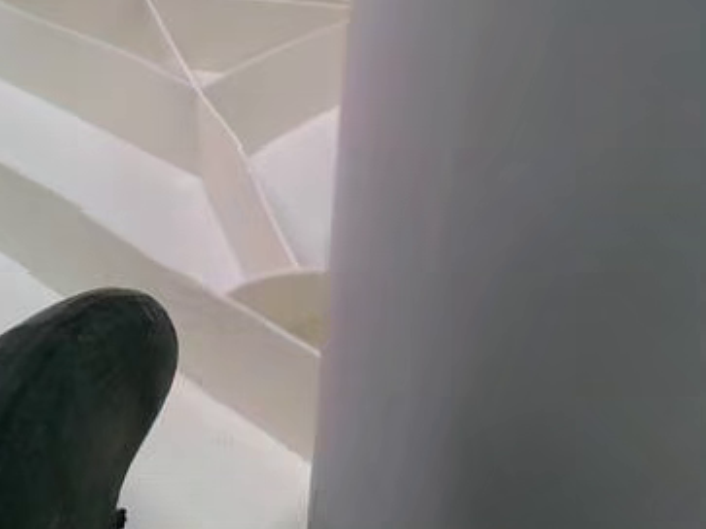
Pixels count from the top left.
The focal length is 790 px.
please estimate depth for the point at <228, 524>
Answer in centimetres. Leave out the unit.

10.3

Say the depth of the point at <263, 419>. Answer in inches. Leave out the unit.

4.8

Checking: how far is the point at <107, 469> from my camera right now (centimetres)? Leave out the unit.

7.8

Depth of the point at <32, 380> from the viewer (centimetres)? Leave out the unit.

6.9

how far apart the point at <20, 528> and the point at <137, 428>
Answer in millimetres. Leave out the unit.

25

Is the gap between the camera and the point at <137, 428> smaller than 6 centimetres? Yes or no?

no

